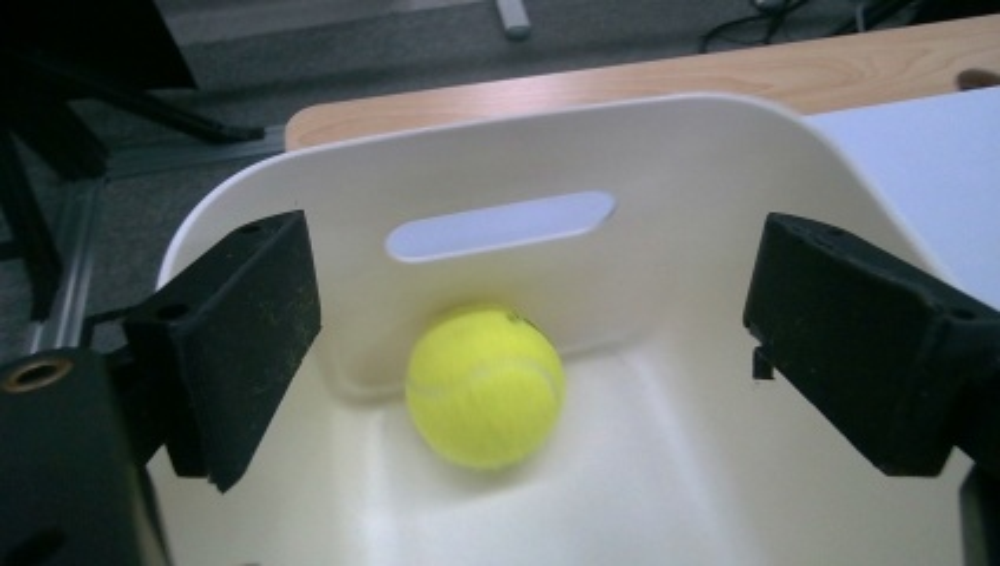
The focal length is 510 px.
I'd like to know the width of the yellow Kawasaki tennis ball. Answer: 0.064 meters
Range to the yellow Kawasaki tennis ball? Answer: 0.197 meters
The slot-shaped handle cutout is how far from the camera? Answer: 0.288 meters
